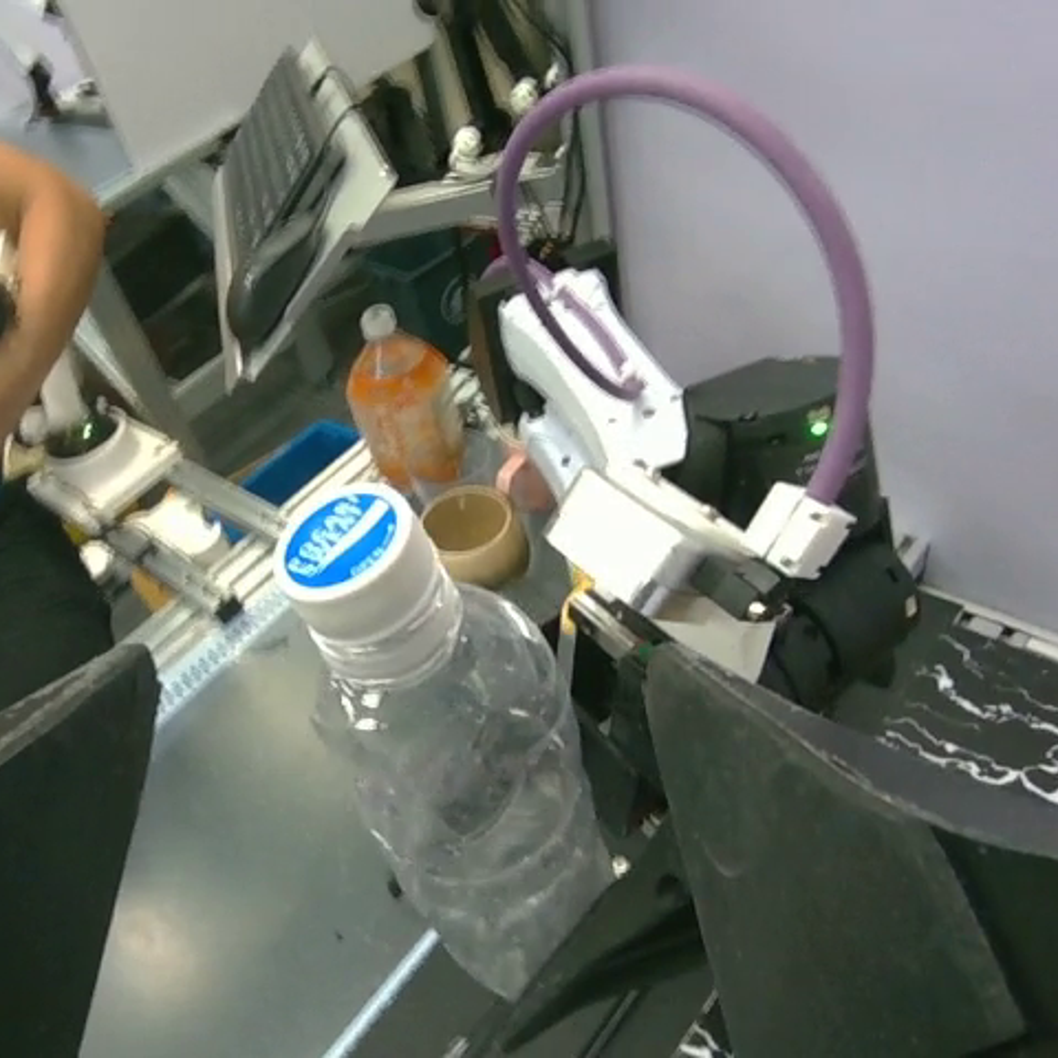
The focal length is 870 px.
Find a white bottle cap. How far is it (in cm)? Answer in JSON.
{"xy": [360, 571], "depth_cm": 15.7}
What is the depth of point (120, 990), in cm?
63.8
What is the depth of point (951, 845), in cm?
6.5
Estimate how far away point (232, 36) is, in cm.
214.4
